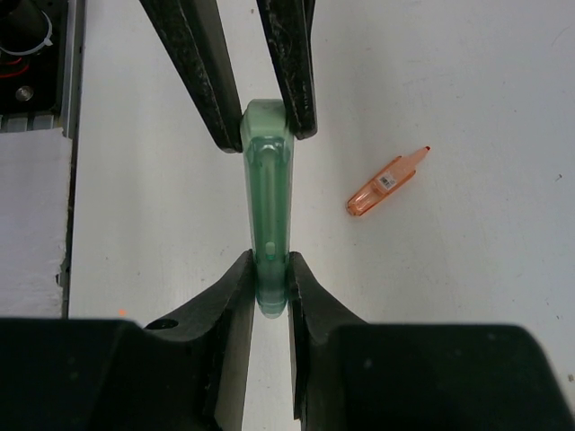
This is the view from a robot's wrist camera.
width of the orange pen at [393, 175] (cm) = 2.7
